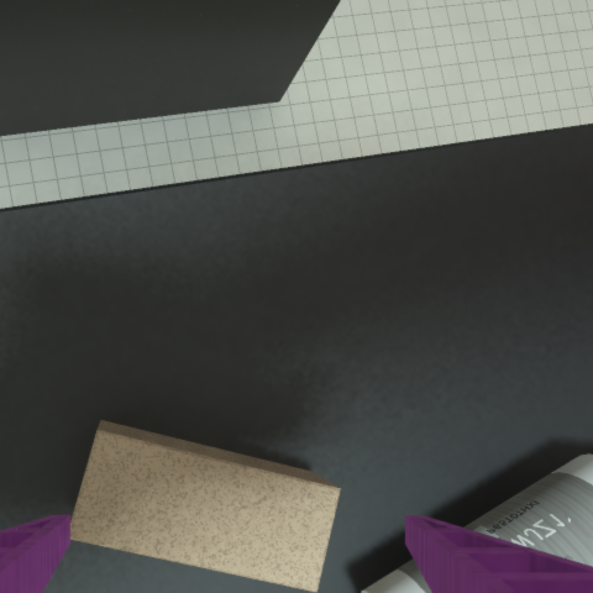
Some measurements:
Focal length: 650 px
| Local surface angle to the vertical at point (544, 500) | 11 deg |
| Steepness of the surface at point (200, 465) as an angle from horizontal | 1 deg |
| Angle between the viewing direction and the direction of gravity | 16 deg |
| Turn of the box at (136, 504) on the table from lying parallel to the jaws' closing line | 14 deg |
